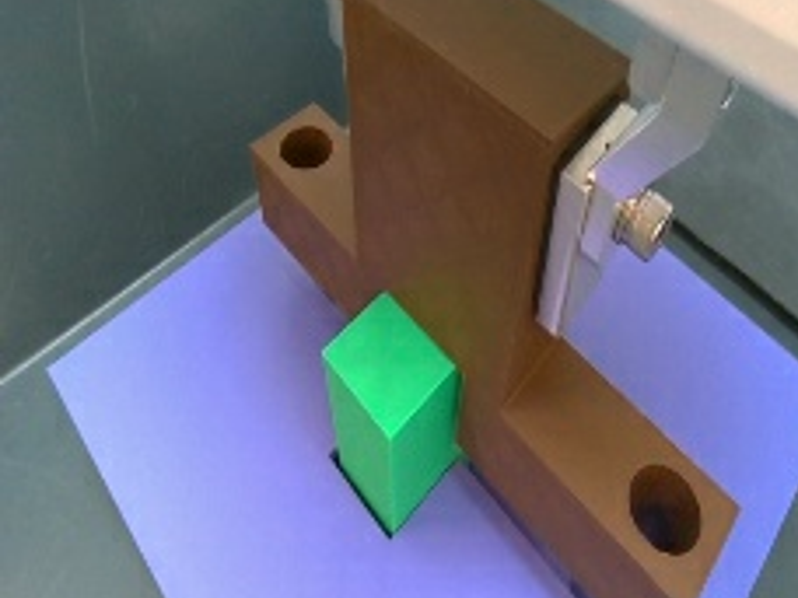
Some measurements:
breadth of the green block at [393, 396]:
5.8 centimetres
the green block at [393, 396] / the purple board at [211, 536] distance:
8.2 centimetres
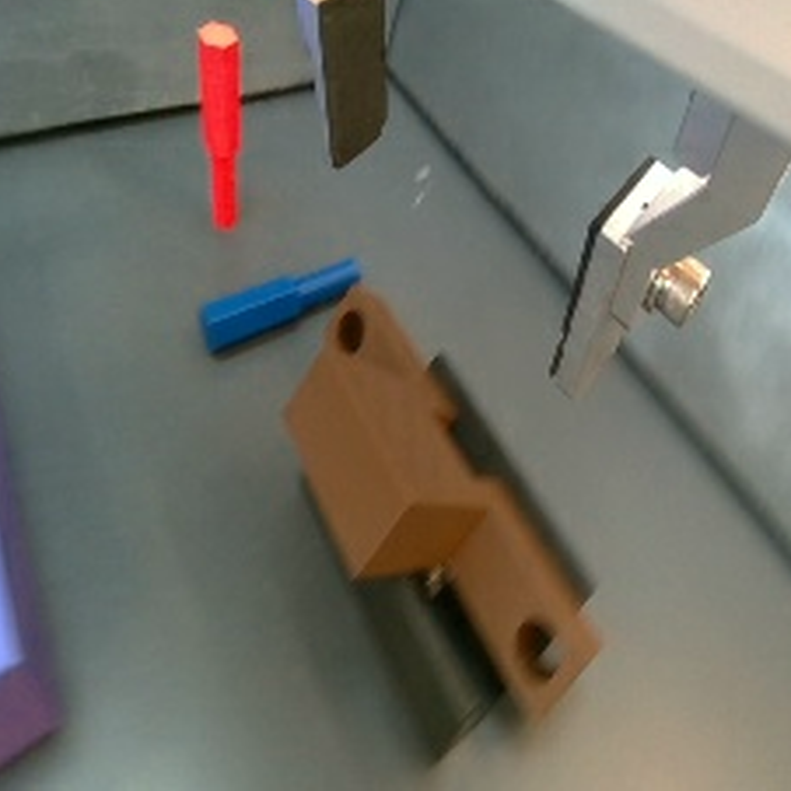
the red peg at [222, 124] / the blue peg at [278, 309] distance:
9.2 centimetres
